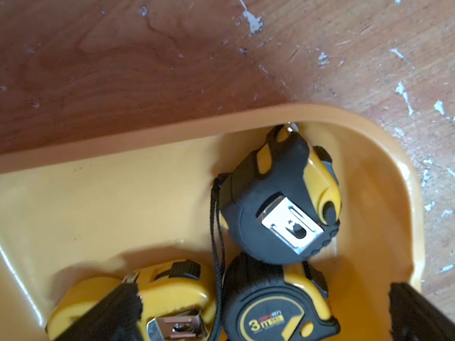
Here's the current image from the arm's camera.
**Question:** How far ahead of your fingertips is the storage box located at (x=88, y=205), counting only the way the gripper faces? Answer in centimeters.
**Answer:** approximately 6.8 centimeters

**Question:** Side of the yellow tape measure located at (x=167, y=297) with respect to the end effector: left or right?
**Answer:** left

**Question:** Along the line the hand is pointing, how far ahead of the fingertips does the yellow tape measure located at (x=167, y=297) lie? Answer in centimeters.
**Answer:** approximately 3.8 centimeters

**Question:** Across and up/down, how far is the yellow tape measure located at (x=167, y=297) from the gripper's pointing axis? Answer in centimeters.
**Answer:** 5.5 centimeters left; 5.5 centimeters down

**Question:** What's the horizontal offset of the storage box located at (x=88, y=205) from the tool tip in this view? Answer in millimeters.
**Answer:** 107 millimeters left

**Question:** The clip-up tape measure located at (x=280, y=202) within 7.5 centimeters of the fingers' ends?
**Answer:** yes

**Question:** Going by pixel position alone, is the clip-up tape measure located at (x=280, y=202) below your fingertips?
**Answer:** no

